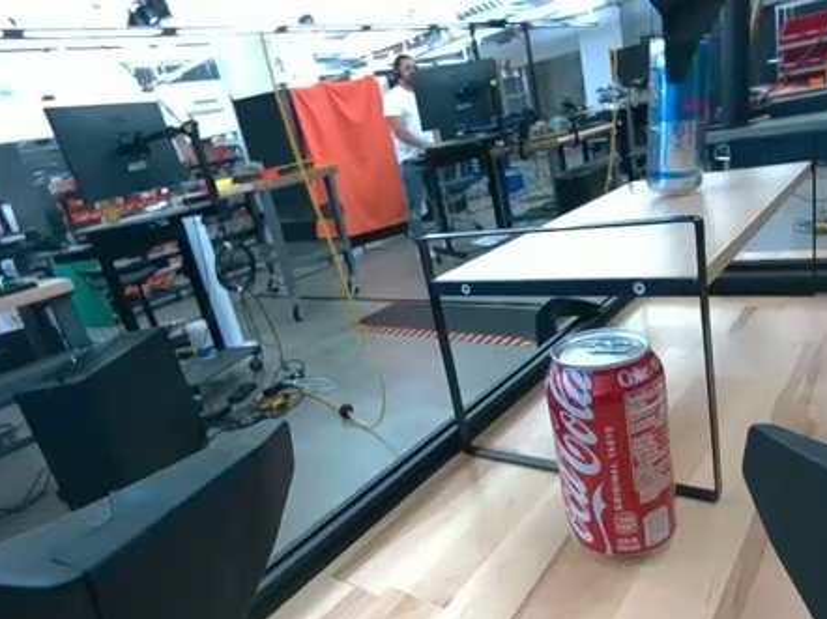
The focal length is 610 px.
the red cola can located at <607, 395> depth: 310 millimeters
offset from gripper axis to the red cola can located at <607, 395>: 61 millimeters to the right; 75 millimeters down
